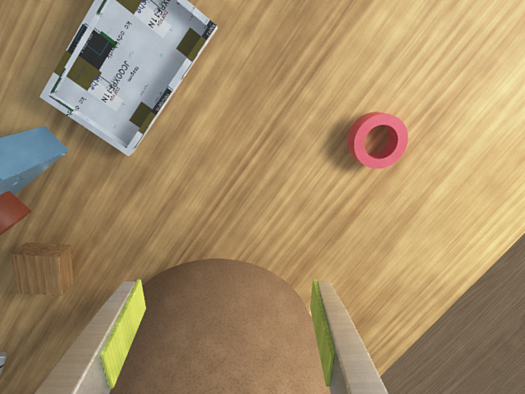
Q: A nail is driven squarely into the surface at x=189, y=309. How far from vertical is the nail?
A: 87 degrees
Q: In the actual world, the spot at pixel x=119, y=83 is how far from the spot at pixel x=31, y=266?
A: 19.2 cm
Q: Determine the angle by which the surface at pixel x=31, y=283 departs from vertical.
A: 90 degrees
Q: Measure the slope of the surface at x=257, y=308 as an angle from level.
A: 87 degrees
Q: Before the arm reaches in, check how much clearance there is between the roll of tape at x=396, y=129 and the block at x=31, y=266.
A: 29.6 cm
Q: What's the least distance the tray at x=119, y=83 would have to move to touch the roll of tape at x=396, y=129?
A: 14.9 cm
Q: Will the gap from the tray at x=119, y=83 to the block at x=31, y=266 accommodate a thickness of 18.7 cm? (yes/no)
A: no
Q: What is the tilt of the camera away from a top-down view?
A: 21 degrees
